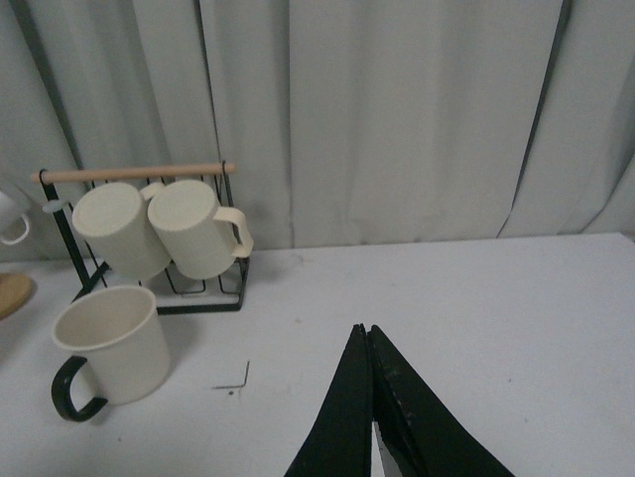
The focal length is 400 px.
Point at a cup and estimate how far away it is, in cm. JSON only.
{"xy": [190, 223], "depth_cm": 41.7}
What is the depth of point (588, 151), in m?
0.557
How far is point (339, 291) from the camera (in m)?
0.549
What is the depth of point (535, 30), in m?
0.462
